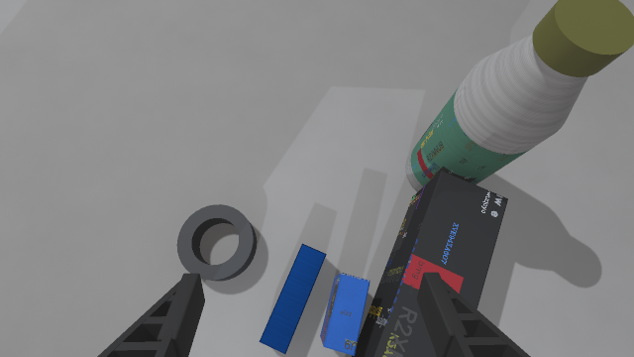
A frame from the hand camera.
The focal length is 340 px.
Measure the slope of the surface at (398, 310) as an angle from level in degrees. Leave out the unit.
1
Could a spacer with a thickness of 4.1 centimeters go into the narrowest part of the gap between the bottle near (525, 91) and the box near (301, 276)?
yes
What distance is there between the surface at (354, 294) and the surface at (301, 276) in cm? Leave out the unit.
4.4
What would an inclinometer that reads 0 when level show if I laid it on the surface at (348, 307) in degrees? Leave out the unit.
0
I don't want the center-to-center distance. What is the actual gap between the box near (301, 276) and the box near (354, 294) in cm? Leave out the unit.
1.2
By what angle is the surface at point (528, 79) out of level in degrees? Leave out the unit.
69
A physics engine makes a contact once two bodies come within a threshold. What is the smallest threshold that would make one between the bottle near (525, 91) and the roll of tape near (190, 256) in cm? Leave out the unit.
12.6
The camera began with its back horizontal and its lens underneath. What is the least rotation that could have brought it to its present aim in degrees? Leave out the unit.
19
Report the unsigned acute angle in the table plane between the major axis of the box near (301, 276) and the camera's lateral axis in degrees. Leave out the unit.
67
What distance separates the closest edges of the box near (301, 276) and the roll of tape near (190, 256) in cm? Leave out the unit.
3.0
